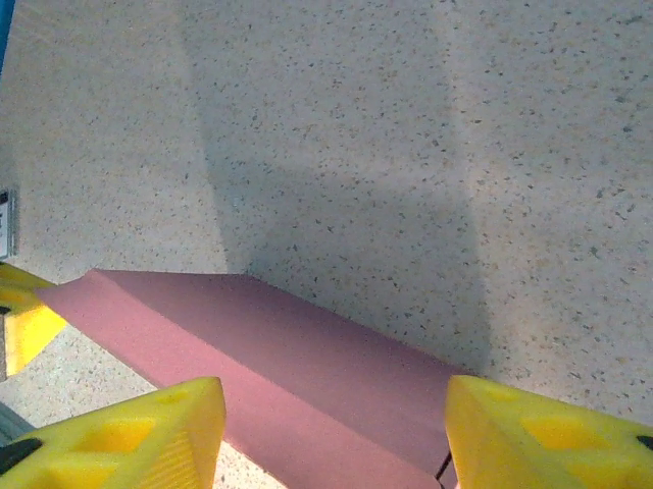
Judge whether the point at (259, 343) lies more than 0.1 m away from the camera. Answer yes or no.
yes

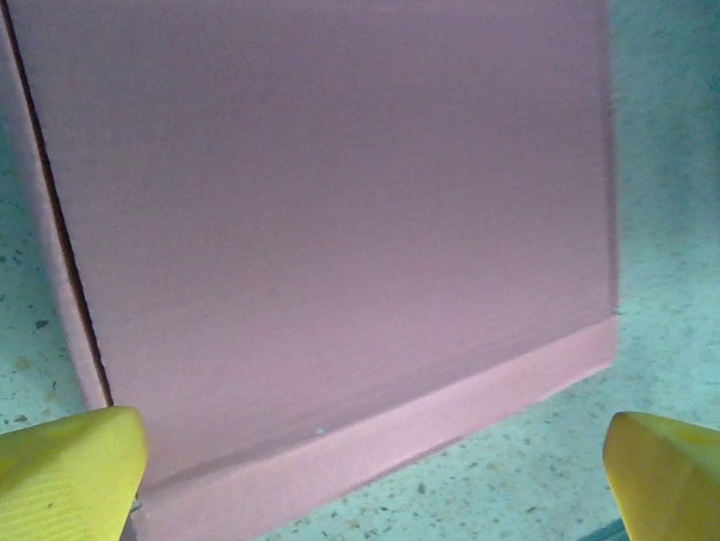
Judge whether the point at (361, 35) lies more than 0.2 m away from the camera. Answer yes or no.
no

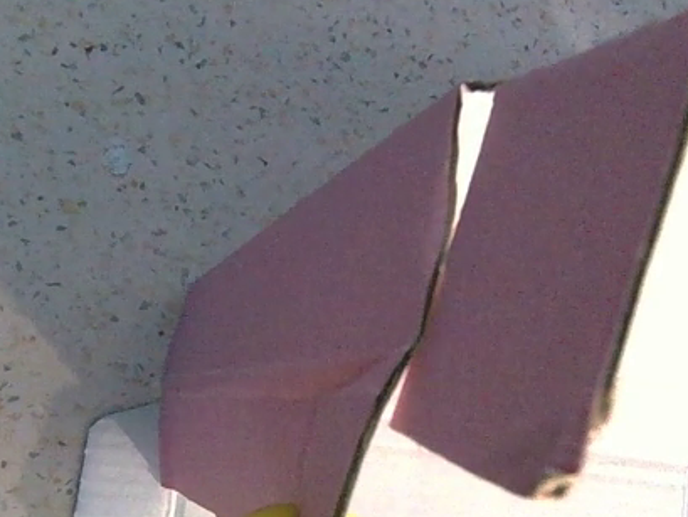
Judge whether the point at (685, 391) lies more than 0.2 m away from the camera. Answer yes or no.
yes

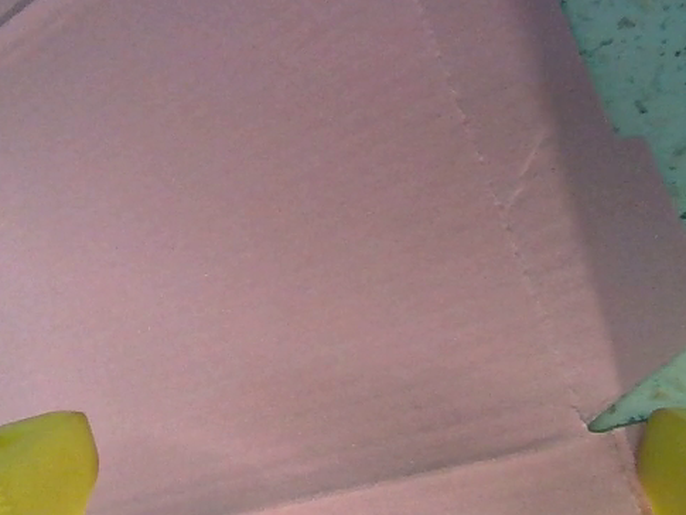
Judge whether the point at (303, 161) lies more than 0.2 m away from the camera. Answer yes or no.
no

